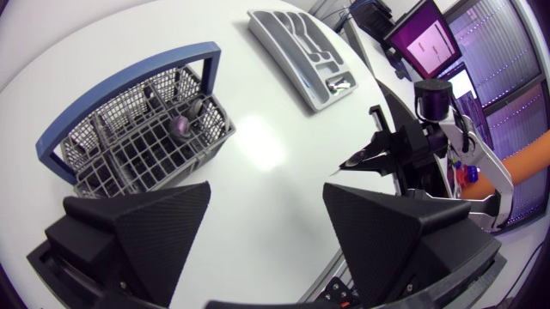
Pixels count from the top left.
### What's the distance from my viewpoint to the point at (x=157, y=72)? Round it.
The depth is 0.14 meters.

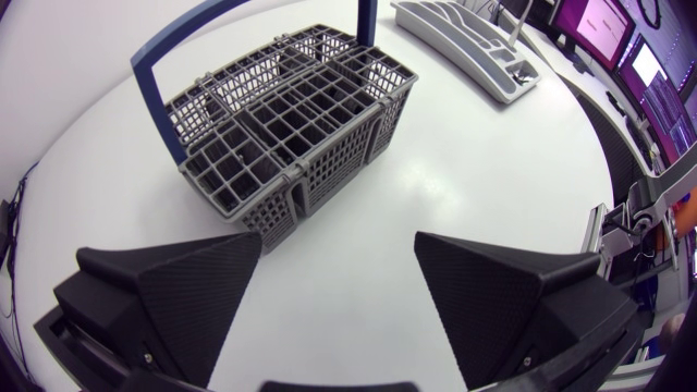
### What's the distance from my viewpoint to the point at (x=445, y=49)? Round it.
The depth is 0.44 meters.

